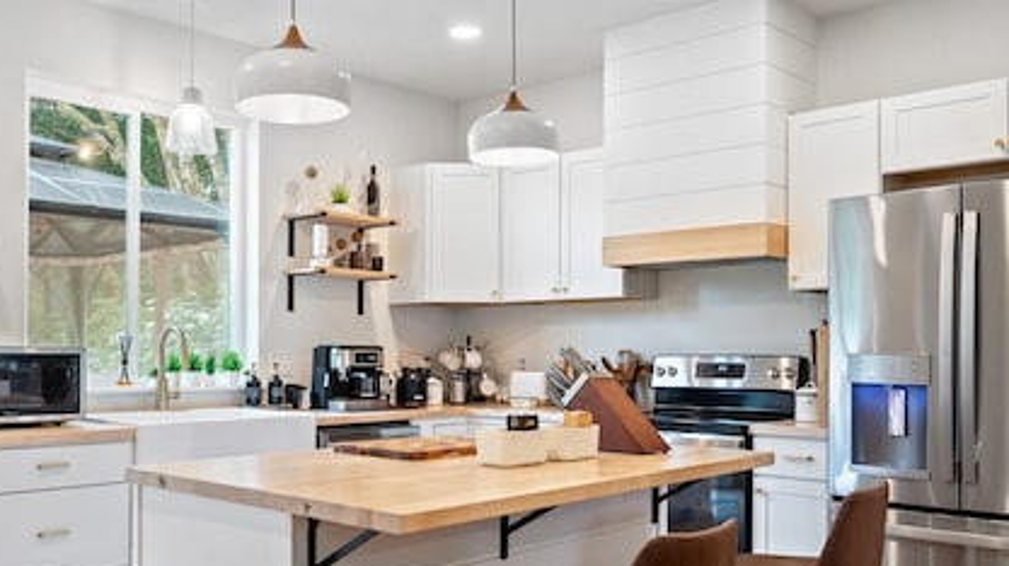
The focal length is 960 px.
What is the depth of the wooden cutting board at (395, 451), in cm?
260.7
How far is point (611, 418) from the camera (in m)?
2.73
